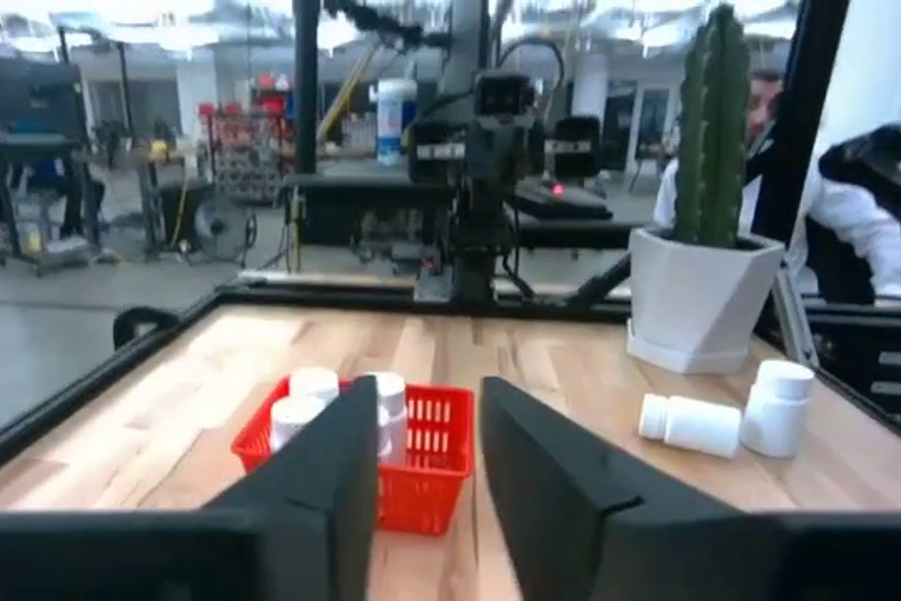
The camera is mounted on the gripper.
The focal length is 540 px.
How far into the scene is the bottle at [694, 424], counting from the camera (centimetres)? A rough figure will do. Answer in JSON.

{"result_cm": 42}

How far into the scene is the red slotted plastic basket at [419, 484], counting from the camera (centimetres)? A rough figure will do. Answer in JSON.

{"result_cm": 33}

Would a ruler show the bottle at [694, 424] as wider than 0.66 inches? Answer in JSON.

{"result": true}

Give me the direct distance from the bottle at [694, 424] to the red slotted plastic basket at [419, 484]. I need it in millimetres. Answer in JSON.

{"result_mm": 243}

